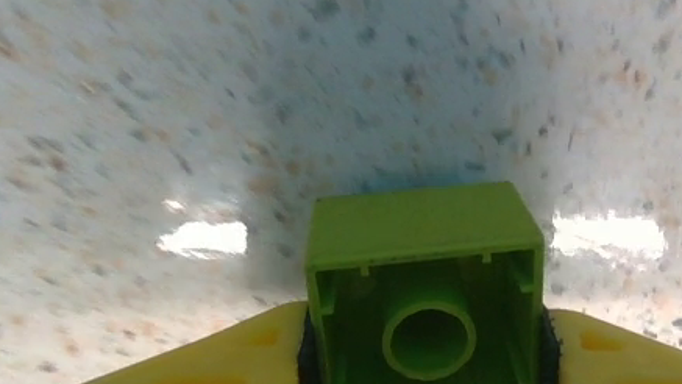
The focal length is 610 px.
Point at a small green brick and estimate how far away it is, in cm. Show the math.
Position in the image: (425, 277)
Opposite edges: (314, 324), (541, 301)
Size in pixels = sqrt((541 - 314)**2 + (324 - 301)**2) = 228 px
Actual size ~ 3.2 cm
Depth = focal length * actual size / size in pixels = 610 * 3.2 / 228 = 8.6 cm
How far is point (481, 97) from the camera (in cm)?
10.5
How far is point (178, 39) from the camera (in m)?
0.10
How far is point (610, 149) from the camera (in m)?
0.11
